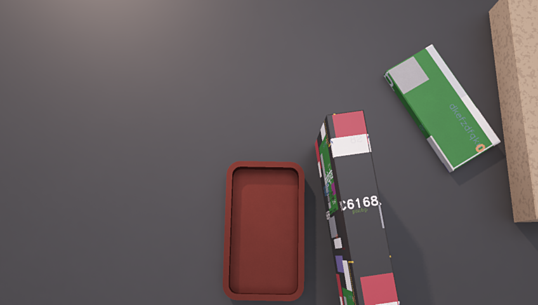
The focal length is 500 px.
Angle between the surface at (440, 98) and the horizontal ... 0 deg
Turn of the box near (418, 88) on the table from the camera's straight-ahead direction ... 31 deg
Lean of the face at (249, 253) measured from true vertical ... 90 deg
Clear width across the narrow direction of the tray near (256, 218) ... 4.6 centimeters
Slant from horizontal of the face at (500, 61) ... 90 deg
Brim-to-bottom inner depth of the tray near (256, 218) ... 1.1 centimeters
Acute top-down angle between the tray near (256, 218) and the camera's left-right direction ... 89 deg
